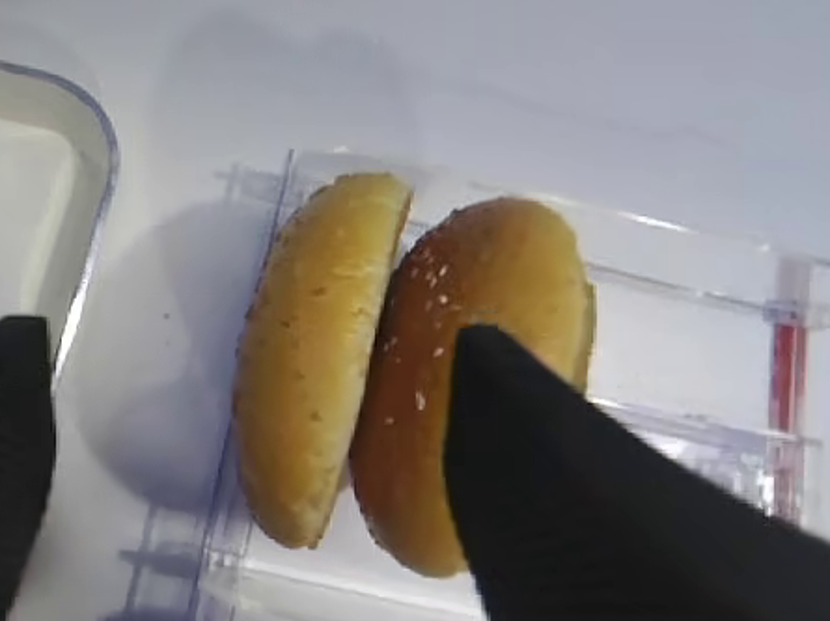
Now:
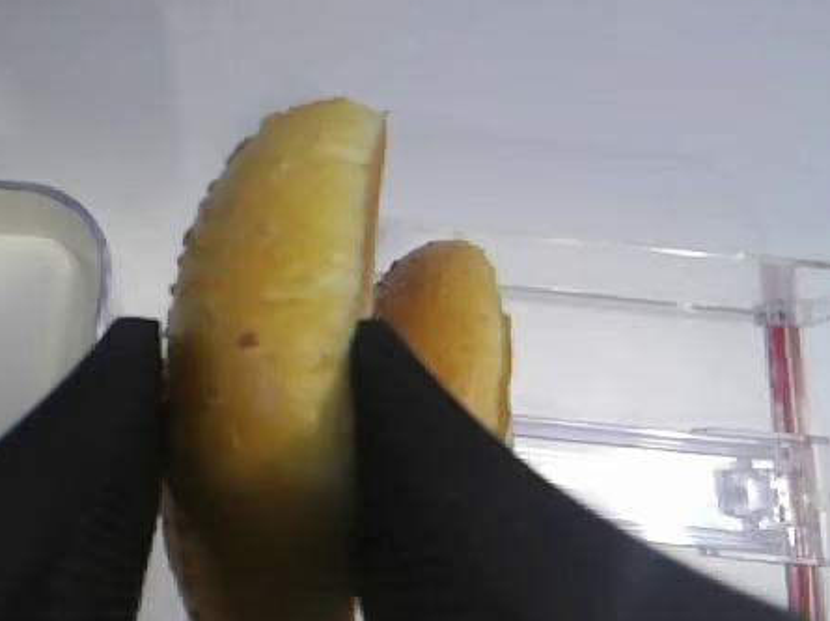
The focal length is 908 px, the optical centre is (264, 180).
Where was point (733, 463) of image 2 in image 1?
[723, 454]
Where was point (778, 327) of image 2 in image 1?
[788, 326]
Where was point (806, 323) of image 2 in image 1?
[816, 326]
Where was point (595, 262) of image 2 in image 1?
[613, 235]
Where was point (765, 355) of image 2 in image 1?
[770, 351]
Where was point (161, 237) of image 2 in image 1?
[172, 149]
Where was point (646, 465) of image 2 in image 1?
hidden
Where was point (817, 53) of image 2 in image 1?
out of view
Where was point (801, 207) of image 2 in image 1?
[827, 209]
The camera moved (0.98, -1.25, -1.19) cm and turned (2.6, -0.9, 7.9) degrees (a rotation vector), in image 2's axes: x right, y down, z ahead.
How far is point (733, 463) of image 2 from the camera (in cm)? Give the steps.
Same point in image 1: (723, 454)
Lens distortion: small
Without the rotation = (723, 454) rotated by (-2.6, 0.9, -7.9) degrees = (784, 433)
Parallax in x = 784 - 733 = 51 px
Pixels from centre = 784 - 264 = 520 px
Depth = (focal length * move right - pixels from centre * move ahead) / parallax = (908 * 0.98 - 520 * (-1.19)) / 51 = (889.84 - (-618.8)) / 51 = 1508.64 / 51 = 29.6 cm
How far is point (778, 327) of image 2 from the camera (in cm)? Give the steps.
Same point in image 1: (788, 326)
Lens distortion: small
Without the rotation = (788, 326) rotated by (-2.6, 0.9, -7.9) degrees = (829, 294)
Parallax in x = 829 - 778 = 51 px
Pixels from centre = 829 - 264 = 565 px
Depth = (focal length * move right - pixels from centre * move ahead) / parallax = (908 * 0.98 - 565 * (-1.19)) / 51 = (889.84 - (-672.35)) / 51 = 1562.19 / 51 = 30.6 cm
